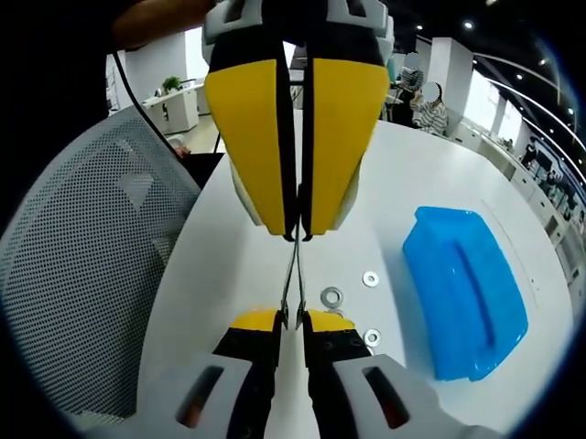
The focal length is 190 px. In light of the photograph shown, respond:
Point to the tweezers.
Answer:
(300, 276)

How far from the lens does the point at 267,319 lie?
9.0 cm

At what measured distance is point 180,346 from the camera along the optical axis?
0.362 ft

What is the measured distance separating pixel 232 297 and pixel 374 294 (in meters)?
0.123

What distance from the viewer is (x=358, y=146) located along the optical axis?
41 mm

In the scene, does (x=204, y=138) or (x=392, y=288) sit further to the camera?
(x=204, y=138)

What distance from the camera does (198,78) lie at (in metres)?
2.936

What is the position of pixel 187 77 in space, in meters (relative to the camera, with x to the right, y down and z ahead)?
(-2.308, -3.163, 2.788)

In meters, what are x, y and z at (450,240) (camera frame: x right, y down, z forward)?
(0.204, 0.023, 0.190)

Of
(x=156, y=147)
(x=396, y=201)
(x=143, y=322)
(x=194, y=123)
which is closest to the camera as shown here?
(x=143, y=322)

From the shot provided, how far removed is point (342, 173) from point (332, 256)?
14.9 centimetres

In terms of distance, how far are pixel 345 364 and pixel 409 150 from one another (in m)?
0.512

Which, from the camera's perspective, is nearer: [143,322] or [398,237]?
[143,322]

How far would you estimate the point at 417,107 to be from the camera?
4.832 ft

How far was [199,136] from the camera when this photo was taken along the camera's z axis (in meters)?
2.342

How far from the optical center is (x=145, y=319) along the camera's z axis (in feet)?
0.464

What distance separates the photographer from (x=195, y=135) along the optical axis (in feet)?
7.847

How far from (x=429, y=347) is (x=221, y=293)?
191 mm
